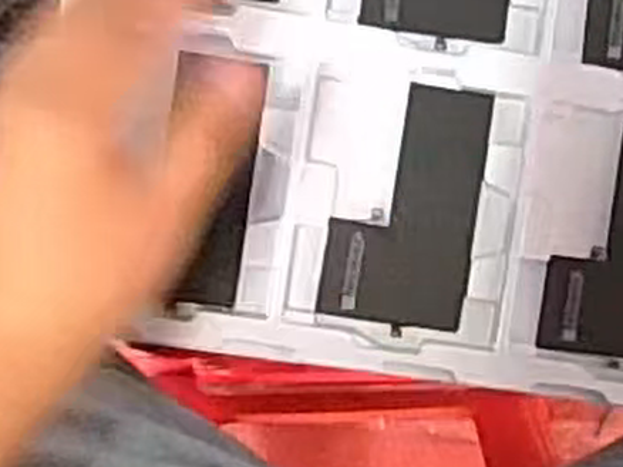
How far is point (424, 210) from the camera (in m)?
0.499
